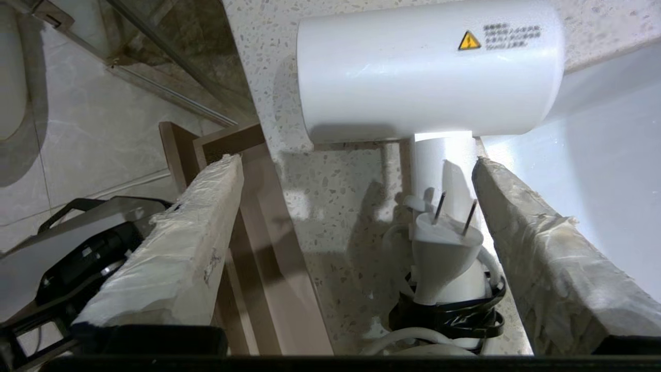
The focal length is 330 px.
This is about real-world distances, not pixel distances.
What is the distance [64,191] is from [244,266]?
2.690ft

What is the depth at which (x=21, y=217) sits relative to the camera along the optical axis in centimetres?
114.0

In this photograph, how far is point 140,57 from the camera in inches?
43.53

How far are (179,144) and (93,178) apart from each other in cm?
67.7

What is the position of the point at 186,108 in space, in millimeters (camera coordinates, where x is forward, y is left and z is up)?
(1071, 467, 251)

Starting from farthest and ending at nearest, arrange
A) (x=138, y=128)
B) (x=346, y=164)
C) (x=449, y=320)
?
1. (x=138, y=128)
2. (x=346, y=164)
3. (x=449, y=320)

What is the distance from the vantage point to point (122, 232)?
855mm

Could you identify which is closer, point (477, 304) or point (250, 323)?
point (477, 304)

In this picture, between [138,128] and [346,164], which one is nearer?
[346,164]

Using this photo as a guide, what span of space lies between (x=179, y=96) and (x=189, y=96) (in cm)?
2.7

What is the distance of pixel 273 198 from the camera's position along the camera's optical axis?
32.64 inches

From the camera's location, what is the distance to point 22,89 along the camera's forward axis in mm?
1123

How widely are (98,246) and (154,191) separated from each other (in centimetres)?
28.1

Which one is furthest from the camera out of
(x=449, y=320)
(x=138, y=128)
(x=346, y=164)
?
(x=138, y=128)

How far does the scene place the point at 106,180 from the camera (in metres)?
1.132

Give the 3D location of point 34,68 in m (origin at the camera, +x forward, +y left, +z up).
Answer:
(1.142, 1.017, 0.404)

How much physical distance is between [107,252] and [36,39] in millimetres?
851

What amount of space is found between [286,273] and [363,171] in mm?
645

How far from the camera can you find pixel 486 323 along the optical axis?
0.159m

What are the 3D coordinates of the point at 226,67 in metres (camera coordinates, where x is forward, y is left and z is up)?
(1.078, 0.341, 0.382)

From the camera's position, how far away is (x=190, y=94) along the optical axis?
107.4cm

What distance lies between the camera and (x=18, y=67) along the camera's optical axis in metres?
1.119
